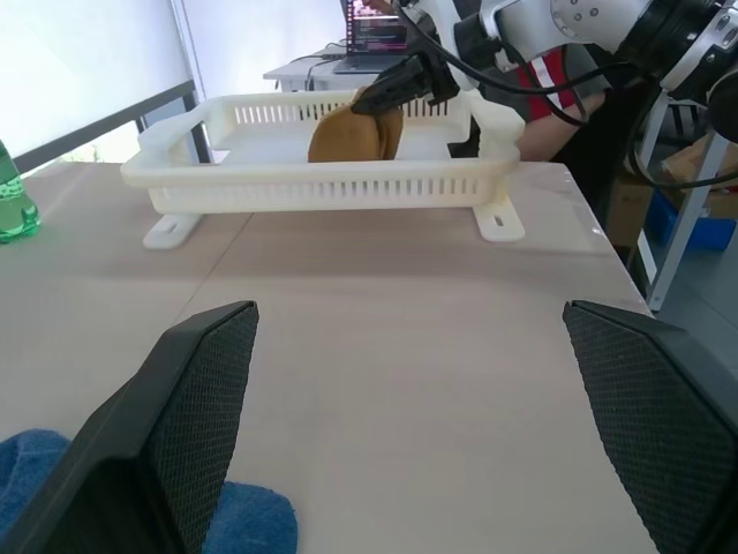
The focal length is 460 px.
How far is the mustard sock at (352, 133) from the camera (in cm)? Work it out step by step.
Physical size ≈ 8.8 cm
Edge pixels: (313, 133), (400, 133)
Size in pixels = 400 - 313 = 87 px
Depth = focal length * physical size / size in pixels = 460 * 8.8 / 87 = 46.5 cm
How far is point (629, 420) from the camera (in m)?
0.077
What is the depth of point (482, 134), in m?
0.426
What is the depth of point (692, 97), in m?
0.316
